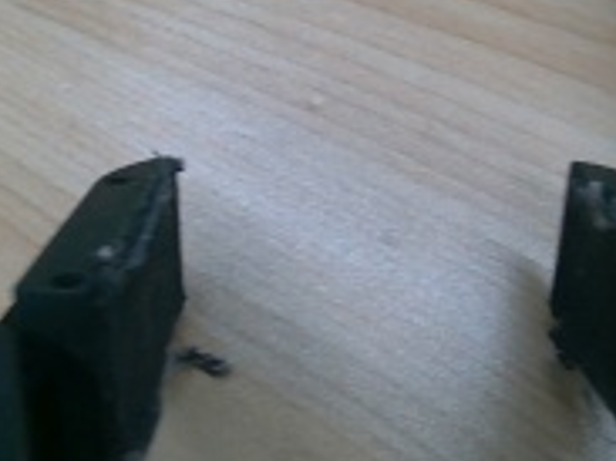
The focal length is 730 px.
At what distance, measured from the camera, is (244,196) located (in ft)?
0.388

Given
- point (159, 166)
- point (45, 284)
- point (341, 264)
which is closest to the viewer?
point (45, 284)

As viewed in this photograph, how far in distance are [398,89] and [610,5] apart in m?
0.046

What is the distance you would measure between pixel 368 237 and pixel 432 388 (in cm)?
2.5

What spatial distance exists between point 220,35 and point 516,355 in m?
0.075

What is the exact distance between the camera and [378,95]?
4.98 inches

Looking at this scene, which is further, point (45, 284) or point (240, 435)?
point (240, 435)

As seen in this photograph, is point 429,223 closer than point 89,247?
No

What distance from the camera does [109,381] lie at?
68 millimetres

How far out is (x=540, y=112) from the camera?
4.91 inches

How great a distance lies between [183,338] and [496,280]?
48 millimetres

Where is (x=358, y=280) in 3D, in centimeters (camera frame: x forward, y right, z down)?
(11.2, 0.8, 0.8)

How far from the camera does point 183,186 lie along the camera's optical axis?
0.119 meters

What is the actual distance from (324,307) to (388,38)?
5.3 centimetres

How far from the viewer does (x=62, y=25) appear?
0.133 metres

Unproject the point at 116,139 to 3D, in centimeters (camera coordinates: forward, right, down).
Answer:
(12.3, -3.2, -1.5)

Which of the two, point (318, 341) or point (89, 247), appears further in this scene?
point (318, 341)

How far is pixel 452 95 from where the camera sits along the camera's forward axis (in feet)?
0.415

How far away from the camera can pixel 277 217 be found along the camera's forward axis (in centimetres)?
11.7

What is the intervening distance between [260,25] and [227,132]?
2.4cm

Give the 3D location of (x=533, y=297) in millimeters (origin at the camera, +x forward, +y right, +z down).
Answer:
(111, 34, 10)

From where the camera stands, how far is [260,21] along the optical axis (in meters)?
0.134

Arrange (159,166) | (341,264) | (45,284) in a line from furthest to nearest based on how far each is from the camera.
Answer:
(341,264)
(159,166)
(45,284)
